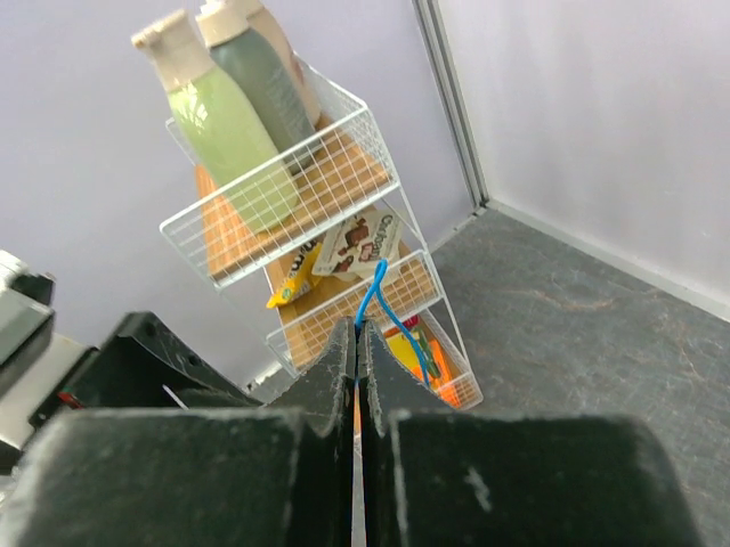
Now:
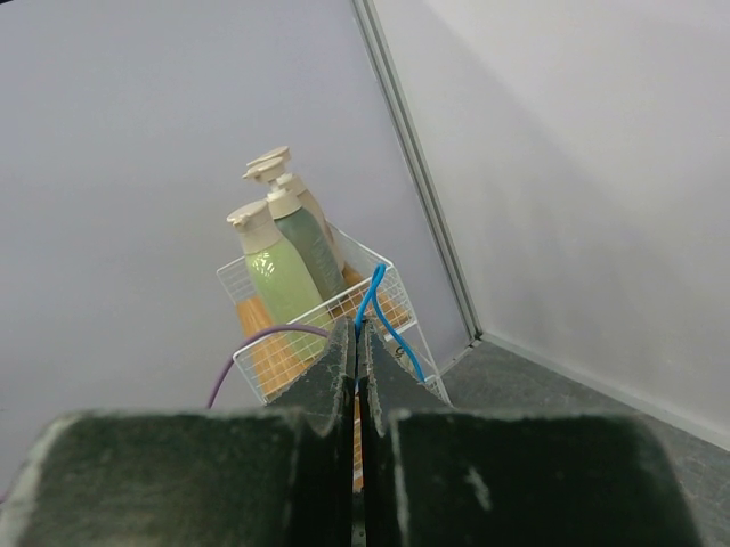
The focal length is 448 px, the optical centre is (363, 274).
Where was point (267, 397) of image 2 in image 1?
[214, 279]
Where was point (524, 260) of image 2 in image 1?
[545, 110]
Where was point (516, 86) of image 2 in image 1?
out of view
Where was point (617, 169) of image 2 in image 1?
out of view
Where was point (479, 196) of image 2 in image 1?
[496, 24]
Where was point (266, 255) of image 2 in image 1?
[193, 94]
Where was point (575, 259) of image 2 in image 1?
[610, 107]
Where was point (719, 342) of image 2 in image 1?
out of view
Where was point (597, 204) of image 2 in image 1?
[655, 26]
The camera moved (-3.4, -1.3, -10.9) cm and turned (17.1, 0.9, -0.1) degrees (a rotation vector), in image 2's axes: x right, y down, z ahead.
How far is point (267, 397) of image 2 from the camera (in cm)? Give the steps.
Match in image 1: (214, 279)
Lens distortion: small
Without the rotation = (214, 279) rotated by (-17.1, -0.9, 0.1) degrees = (198, 417)
Shift in x = 198 − 267 = -69 px
Pixels from centre = 198 − 363 = -165 px
Depth = (focal length × move right − pixels from centre × move ahead) / shift = (448 × (-3.4) − (-165) × (-10.9)) / (-69) = (-1523.2 − 1798.5) / (-69) = -3321.7 / (-69) = 48.1 cm
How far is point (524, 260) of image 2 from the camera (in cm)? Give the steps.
Match in image 1: (545, 110)
Lens distortion: small
Without the rotation = (545, 110) rotated by (-17.1, -0.9, 0.1) degrees = (526, 251)
Shift in y = 251 − 260 = -9 px, too small to triangulate
Estimated depth ≈ 86.0 cm
